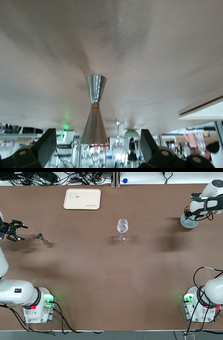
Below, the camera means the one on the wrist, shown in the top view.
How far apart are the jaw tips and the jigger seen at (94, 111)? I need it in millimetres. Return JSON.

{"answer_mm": 86}

